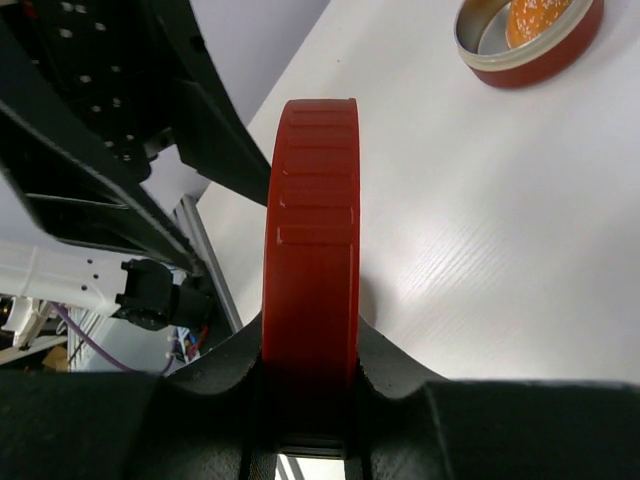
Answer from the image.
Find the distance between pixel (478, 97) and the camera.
About 0.40 meters.
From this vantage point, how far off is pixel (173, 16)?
About 0.17 meters.
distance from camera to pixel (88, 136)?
About 0.14 meters.
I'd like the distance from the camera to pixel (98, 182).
About 0.15 meters.
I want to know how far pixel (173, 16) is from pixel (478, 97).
About 0.33 meters.
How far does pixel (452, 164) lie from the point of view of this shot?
About 0.40 meters.
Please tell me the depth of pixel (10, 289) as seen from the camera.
About 0.44 meters.
